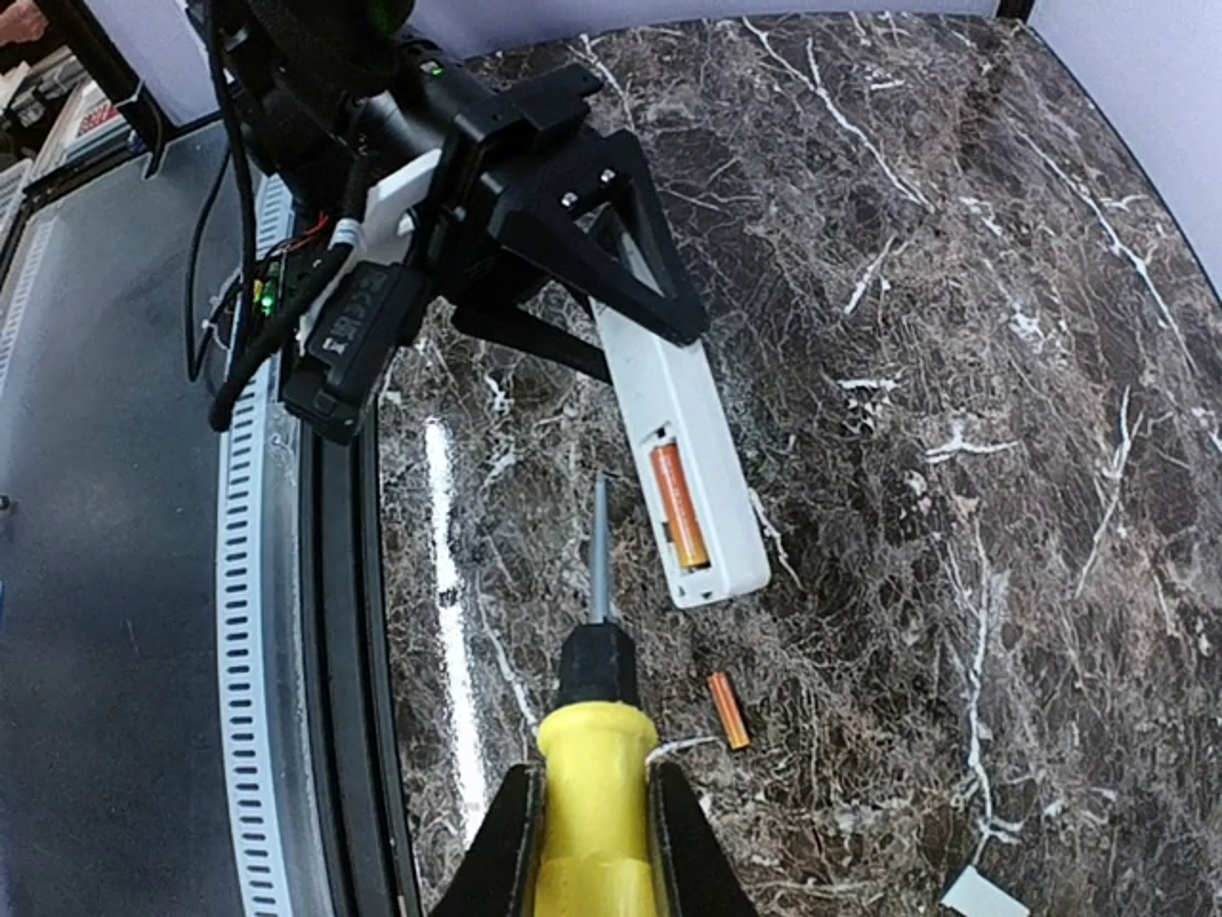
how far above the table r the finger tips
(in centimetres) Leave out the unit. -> 26.1
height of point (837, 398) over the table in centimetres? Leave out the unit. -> 0.0
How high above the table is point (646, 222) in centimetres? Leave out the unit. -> 19.0
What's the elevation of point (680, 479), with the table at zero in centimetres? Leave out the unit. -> 15.3
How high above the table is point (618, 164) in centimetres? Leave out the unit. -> 20.5
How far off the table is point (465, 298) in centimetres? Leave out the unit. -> 16.9
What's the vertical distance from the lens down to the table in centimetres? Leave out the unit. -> 36.6
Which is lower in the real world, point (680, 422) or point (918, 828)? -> point (918, 828)
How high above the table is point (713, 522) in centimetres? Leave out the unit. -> 16.1
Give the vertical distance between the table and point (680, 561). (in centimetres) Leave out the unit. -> 14.4
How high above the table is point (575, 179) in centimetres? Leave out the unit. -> 21.2
